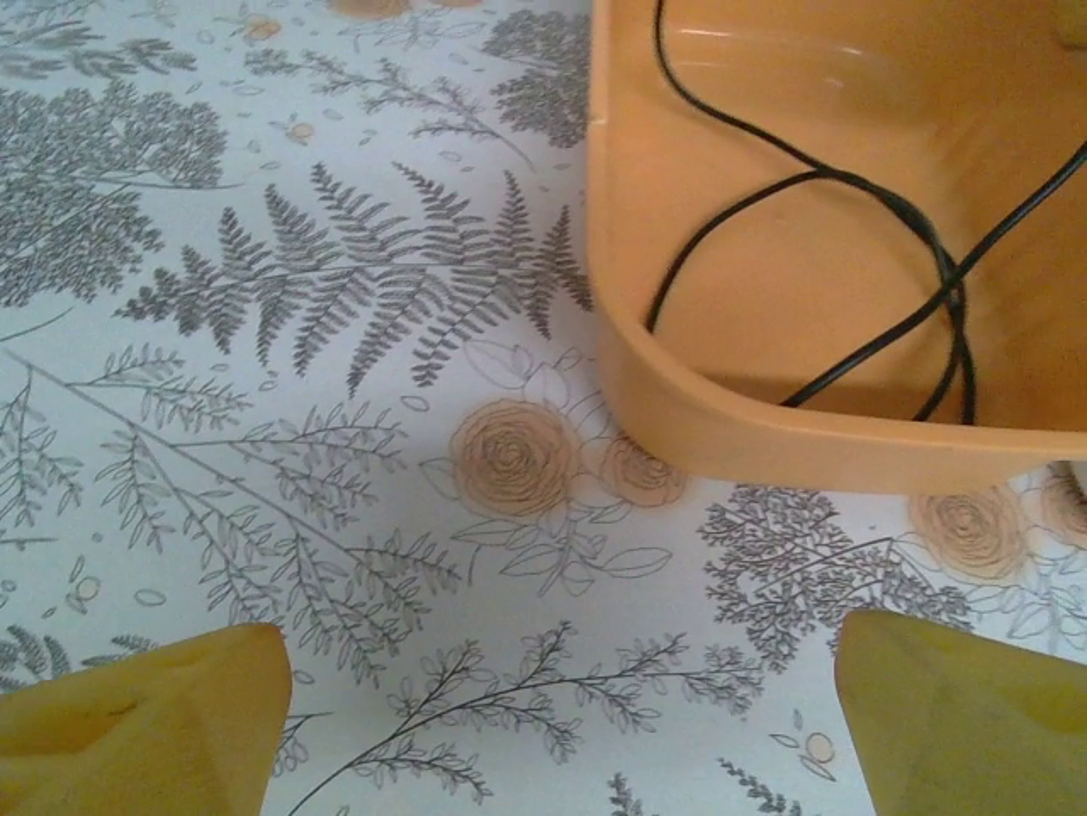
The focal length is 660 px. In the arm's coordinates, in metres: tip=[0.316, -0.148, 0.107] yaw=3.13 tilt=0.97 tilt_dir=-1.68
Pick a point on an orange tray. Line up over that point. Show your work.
Orange tray: at (953, 102)
Going straight down, the gripper lands at: (514, 709)
Error right in the image ≈ 0.172 m
Error up in the image ≈ 0.224 m
Image right, in the arm's axes = (cos(yaw), sin(yaw)) = (cos(3.13), sin(3.13)) = (-1.000, 0.012)
Image up, in the arm's axes = (-sin(yaw), cos(yaw)) = (-0.012, -1.000)
Move = error right * image right + error up * image up = 0.172 * (-1.000, 0.012) + 0.224 * (-0.012, -1.000) = (-0.175, -0.222) m
Goal = tip + move = (0.316, -0.148) + (-0.175, -0.222) = (0.141, -0.370) m
Length of the move = sqrt((-0.175)^2 + (-0.222)^2) = 0.283 m
Lined up to begin with (within 0.02 m)? 0.283 >= 0.02, so no
